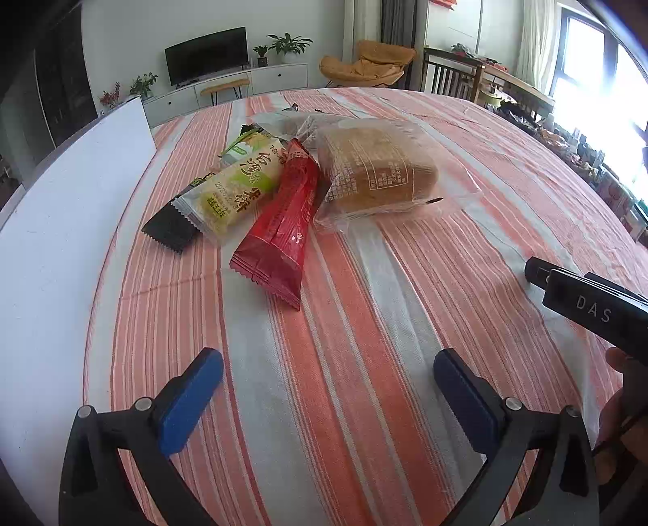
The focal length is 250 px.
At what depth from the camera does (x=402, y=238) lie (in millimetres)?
165

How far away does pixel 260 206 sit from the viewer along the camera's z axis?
18.1 cm

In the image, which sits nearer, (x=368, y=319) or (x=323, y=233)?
(x=368, y=319)

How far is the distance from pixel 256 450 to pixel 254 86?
2842 mm

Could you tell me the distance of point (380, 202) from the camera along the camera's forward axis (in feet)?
0.465

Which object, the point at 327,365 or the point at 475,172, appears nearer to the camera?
the point at 327,365

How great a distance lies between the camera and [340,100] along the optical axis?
0.384 meters

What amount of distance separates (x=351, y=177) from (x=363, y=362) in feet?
0.319

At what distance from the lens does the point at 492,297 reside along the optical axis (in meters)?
0.135

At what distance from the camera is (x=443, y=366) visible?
98 mm

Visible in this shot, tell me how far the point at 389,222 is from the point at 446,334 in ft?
0.294

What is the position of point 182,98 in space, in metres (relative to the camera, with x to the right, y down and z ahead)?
(-1.480, -1.839, 1.725)

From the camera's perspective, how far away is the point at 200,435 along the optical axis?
8.9 cm

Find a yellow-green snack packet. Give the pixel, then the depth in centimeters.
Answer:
[235,188], 15.5 centimeters

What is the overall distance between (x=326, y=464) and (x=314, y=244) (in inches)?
4.98

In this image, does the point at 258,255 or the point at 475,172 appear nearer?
the point at 258,255

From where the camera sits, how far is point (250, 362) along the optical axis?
11.4cm

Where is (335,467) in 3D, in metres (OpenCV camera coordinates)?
(0.004, 0.081, 0.085)

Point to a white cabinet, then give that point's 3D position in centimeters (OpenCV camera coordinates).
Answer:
(278, 79), at (-50.6, -206.2, 194.3)
